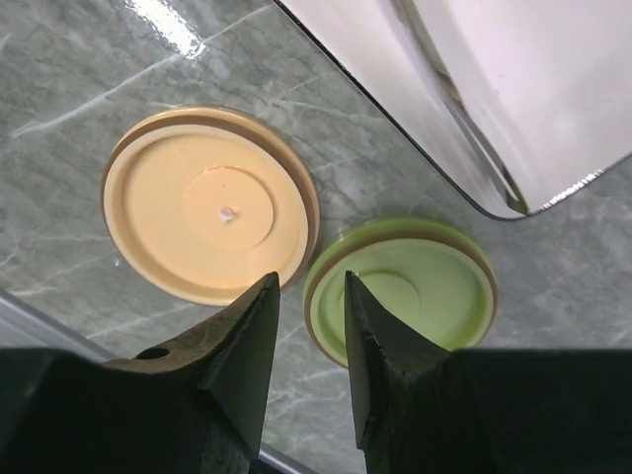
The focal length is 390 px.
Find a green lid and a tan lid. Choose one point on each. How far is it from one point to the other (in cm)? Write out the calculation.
Green lid: at (425, 271), depth ≈ 21.6 cm
Tan lid: at (211, 204), depth ≈ 19.8 cm
Gap across the image ≈ 11.9 cm
Depth gap = 21.6 − 19.8 = 1.8 cm
Distance = √(gap across the image² + depth gap²) = √(11.9² + 1.8²) = 12.0 cm
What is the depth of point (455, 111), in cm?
16.0
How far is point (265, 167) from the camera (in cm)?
18.8
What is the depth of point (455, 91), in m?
0.16
